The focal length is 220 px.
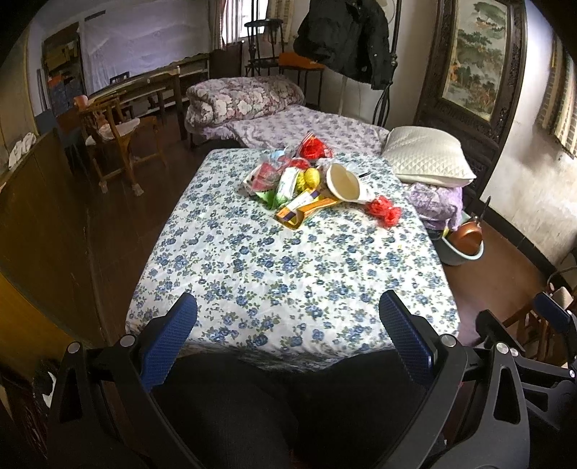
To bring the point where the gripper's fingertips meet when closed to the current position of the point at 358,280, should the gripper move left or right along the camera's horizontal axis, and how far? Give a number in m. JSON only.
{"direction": "right", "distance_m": 0.099}

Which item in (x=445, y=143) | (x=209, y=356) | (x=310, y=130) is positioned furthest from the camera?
(x=310, y=130)

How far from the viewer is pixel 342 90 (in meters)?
1.434

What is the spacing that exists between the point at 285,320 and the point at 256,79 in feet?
5.605

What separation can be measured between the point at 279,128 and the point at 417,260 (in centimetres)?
110.0

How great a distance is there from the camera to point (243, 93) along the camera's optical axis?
1225 mm

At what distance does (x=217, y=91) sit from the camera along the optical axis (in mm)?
1175

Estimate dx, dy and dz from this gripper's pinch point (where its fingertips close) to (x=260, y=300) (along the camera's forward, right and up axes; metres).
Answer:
(0.147, -0.037, -0.055)

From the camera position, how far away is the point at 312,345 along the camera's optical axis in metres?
0.238

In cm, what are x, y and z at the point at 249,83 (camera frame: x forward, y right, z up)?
(133.1, -28.7, 106.3)

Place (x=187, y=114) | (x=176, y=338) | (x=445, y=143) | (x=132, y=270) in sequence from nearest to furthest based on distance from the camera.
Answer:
1. (x=176, y=338)
2. (x=445, y=143)
3. (x=132, y=270)
4. (x=187, y=114)

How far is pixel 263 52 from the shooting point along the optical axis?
1.728 meters

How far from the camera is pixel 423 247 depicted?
1.128 ft

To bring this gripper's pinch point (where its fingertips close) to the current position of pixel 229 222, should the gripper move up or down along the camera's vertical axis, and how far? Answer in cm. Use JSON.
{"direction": "up", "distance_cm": 5.1}

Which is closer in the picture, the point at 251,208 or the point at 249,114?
the point at 251,208

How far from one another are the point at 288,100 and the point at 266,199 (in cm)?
138.6

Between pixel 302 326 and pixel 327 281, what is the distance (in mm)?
76

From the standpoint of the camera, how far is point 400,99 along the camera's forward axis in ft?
3.919

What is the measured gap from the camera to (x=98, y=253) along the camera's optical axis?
89.0 centimetres

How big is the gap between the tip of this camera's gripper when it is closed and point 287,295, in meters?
0.160

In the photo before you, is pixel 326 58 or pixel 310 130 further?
pixel 310 130

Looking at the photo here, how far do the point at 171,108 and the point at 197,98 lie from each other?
2164 millimetres

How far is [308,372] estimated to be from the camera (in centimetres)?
26.6

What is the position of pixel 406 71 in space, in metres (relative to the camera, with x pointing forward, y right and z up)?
(1.032, 0.779, 1.061)

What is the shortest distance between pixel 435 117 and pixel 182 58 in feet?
10.681

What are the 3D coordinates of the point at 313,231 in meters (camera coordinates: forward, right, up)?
(0.362, 0.039, 0.000)

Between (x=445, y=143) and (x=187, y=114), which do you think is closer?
(x=445, y=143)
